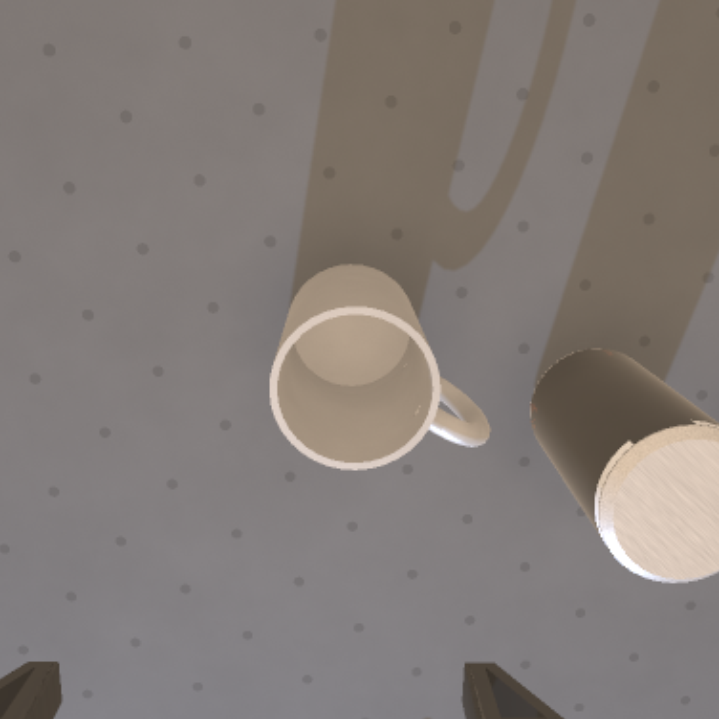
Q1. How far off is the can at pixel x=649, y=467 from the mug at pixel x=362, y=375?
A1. Approximately 15.7 centimeters

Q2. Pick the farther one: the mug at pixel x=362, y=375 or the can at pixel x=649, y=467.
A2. The mug

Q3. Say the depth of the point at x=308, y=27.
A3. Approximately 36.3 centimeters

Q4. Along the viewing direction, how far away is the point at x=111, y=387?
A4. Approximately 40.8 centimeters

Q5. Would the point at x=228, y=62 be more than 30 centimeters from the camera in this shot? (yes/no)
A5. Yes

